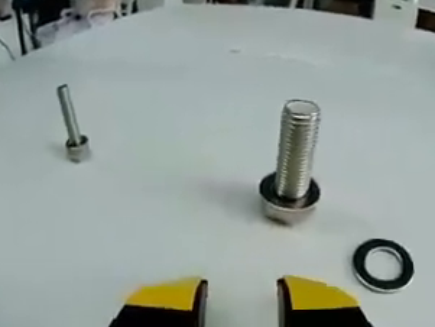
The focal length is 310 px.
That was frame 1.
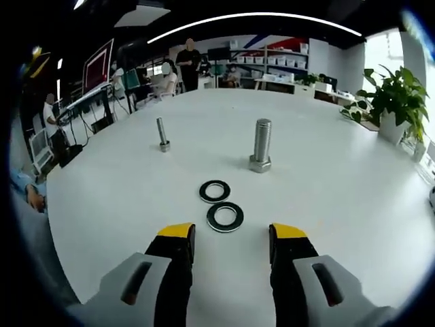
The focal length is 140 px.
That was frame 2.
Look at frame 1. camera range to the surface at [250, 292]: 13.1 cm
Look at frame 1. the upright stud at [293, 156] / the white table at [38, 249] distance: 15.0 cm
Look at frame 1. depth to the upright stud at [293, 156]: 14.6 cm
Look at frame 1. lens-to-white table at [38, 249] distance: 14.9 cm
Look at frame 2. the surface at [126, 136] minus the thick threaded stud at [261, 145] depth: 14.2 cm
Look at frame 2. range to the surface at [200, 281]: 7.7 cm
